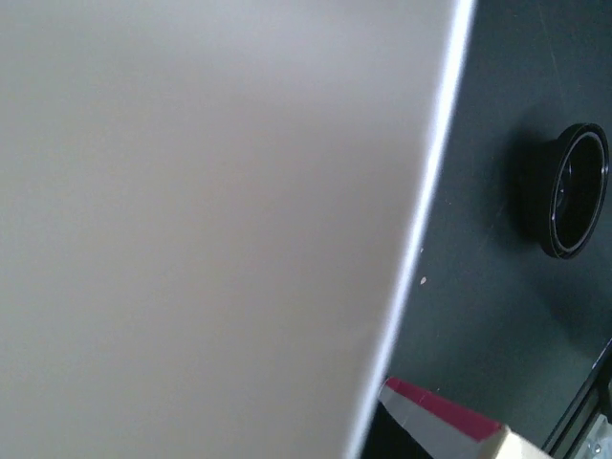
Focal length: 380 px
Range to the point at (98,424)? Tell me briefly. The point at (98,424) sits 12.8 centimetres from the camera.
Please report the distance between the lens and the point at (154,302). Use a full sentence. Measured from the camera, the point at (154,302) is 13.3 centimetres away.
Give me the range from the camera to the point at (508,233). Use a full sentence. The z-distance from the camera to the point at (508,233) is 24.8 centimetres.
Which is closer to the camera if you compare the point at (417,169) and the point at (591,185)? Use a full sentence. For the point at (417,169) versus the point at (591,185), closer to the camera is the point at (417,169).
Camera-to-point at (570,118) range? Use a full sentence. As far as I can tell, the point at (570,118) is 27.1 centimetres from the camera.
